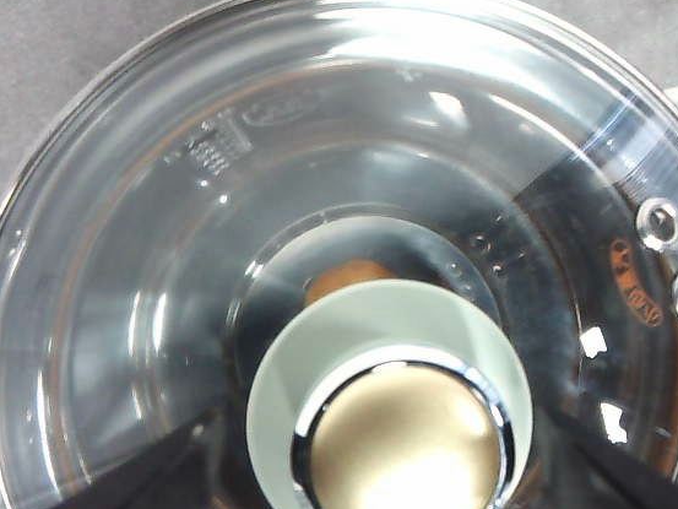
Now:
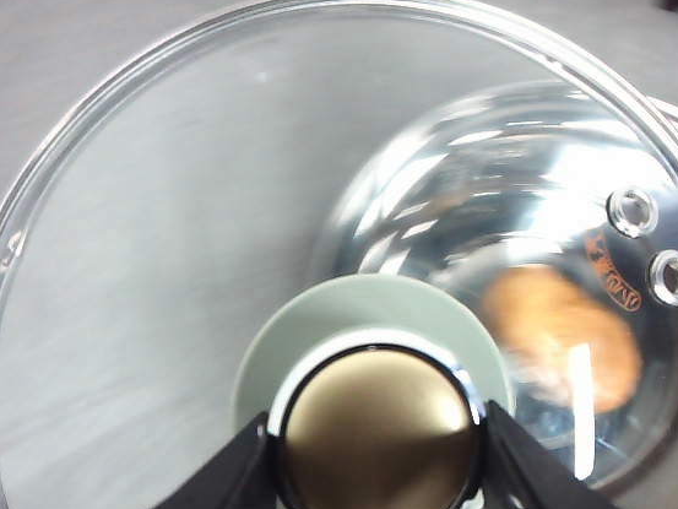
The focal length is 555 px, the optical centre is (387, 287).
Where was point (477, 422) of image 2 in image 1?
on the gripper
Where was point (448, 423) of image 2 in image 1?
moved
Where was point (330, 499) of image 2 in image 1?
moved
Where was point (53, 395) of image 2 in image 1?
out of view
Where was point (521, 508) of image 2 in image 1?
on the gripper
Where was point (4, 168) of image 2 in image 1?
out of view
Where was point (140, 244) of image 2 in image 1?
out of view
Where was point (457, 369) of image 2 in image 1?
moved
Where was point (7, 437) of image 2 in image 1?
out of view
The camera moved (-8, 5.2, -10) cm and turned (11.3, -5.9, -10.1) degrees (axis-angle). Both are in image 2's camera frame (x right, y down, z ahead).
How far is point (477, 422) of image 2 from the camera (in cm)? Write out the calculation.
In image 1: it moves with the camera, so can't triangulate
Estimated depth: about 11.2 cm
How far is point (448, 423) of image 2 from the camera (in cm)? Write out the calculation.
In image 1: it moved, so can't triangulate
Estimated depth: about 10.9 cm
